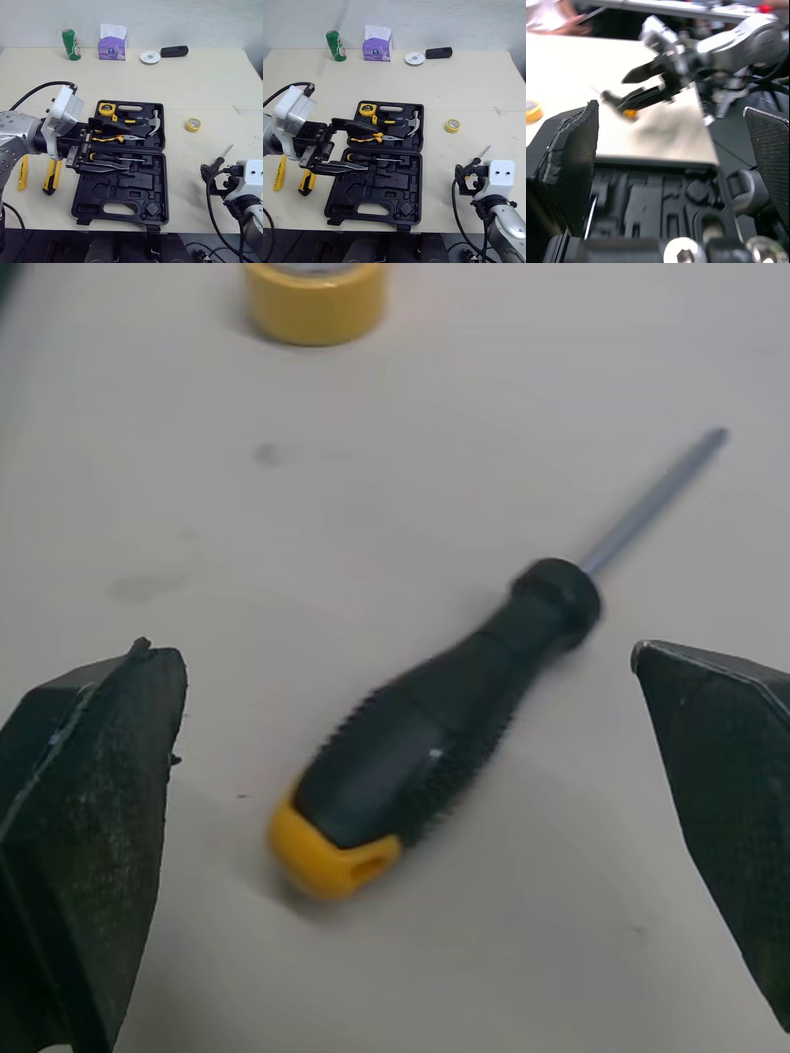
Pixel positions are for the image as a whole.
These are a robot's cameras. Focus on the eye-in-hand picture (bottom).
How far is the screwdriver at (441, 732) away from the spot at (42, 812)? Use inches.
3 inches
I want to know how far the screwdriver at (441, 732) is from the camera. Use inches.
5 inches
Tell me the distance from the viewpoint to the spot at (316, 787). Use inches.
5 inches
Between the spot at (94, 704) and the spot at (355, 789), what's closest to the camera?
the spot at (94, 704)
How far away from the viewer does the spot at (283, 479) sit? Use inches.
7 inches
Give me the range from the camera to the spot at (42, 812). Use inches.
2 inches
By how much does the camera's distance to the spot at (427, 671) exceed its distance to the spot at (733, 841)? Use inches.
2 inches
Kindly provide the distance between the spot at (283, 479) and the spot at (427, 671). Use inches.
3 inches
